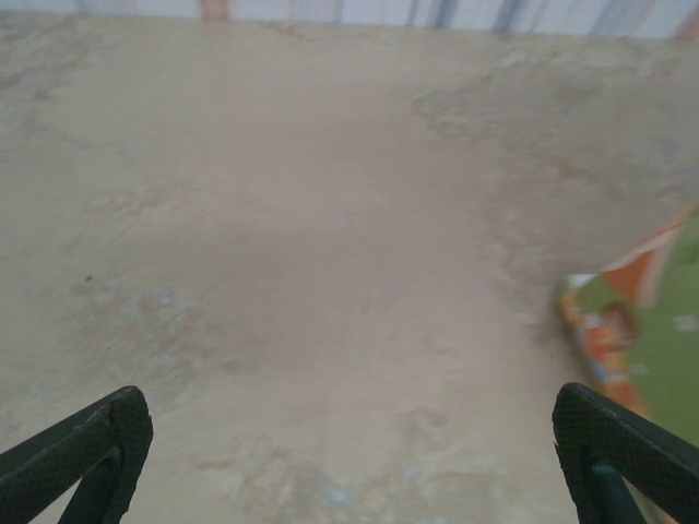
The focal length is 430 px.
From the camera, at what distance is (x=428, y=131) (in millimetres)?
430

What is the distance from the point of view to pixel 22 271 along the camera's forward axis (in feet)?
1.02

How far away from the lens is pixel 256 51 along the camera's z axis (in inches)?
18.20

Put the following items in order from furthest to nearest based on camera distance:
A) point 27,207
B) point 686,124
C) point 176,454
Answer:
point 686,124
point 27,207
point 176,454

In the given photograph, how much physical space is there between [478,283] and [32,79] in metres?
0.46

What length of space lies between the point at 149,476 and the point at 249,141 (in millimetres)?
282

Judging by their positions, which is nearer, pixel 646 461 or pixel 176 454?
pixel 646 461

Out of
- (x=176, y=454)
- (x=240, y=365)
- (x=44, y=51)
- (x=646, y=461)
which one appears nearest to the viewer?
(x=646, y=461)

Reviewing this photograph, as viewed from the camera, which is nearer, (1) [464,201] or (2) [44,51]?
(1) [464,201]

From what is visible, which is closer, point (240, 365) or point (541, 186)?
point (240, 365)

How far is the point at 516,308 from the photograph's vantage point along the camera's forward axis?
0.34 meters

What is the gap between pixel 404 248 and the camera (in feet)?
1.17

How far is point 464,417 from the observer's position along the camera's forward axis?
294mm

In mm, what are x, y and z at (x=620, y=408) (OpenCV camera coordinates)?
(51, 28, 78)

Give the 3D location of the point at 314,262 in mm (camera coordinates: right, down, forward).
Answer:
(-25, 3, 341)

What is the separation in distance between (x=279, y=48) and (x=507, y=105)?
259mm

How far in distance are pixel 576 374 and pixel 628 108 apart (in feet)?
1.14

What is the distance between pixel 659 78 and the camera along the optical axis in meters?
0.52

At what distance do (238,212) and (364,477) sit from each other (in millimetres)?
222

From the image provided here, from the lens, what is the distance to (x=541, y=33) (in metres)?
0.54

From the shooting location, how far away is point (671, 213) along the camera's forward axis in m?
0.41

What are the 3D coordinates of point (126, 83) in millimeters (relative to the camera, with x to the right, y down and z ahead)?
(-216, -174, 417)

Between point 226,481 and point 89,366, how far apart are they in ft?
0.40
